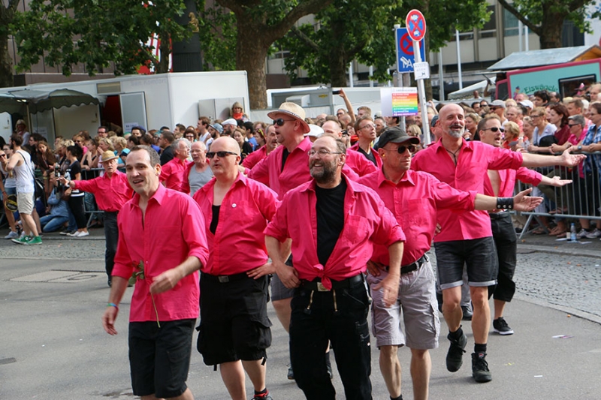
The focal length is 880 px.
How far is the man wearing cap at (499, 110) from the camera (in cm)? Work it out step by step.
Edges: (499, 99), (502, 123)
Actual size ≈ 37.2 cm
Size in pixels = √((502 - 499)² + (123 - 99)²) = 24 px
Distance = focal length · actual size / size in pixels = 880 · 37.2 / 24 = 1364.0 cm
